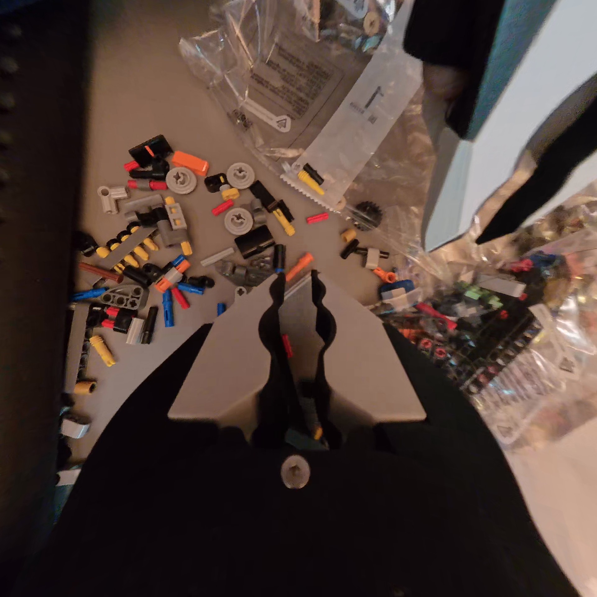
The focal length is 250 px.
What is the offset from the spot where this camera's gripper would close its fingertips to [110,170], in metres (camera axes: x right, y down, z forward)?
(-0.127, -0.071, 0.016)

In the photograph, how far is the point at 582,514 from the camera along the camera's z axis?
0.326ft

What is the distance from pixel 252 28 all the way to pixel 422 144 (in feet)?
0.47

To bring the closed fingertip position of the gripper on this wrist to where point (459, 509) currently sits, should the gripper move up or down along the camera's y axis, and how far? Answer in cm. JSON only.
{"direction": "down", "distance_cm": 5.2}

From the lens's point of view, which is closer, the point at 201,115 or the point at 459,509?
the point at 459,509

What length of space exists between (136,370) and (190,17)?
25.1 centimetres

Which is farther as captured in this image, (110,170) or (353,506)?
(110,170)

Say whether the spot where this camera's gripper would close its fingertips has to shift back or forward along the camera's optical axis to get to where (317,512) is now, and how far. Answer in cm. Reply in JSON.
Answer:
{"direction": "back", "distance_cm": 10.8}

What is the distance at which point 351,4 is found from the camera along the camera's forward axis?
0.570 ft

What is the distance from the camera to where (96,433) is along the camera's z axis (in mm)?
154

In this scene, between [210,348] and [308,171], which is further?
[308,171]

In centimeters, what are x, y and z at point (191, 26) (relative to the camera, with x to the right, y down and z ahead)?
(-7.7, -19.6, 18.1)

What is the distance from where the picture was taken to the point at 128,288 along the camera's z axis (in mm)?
159

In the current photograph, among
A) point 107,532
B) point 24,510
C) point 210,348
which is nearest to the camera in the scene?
point 107,532

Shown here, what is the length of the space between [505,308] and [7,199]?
29.1 cm

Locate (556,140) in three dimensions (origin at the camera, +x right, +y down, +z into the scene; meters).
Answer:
(0.100, -0.061, 0.097)

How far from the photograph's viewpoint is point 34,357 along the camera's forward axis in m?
0.14

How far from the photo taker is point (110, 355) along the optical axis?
156 mm

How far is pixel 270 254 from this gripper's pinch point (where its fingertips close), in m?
0.03

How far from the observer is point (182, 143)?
174 millimetres

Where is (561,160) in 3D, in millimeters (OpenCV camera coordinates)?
(101, -53, 96)

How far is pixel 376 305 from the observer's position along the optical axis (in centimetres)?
16.7

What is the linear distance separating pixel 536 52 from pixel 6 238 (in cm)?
23.1

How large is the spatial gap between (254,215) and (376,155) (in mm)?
100

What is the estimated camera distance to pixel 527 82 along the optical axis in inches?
2.56

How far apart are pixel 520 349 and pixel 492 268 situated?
5.3cm

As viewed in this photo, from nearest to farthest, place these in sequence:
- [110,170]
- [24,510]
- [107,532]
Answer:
[107,532] < [24,510] < [110,170]
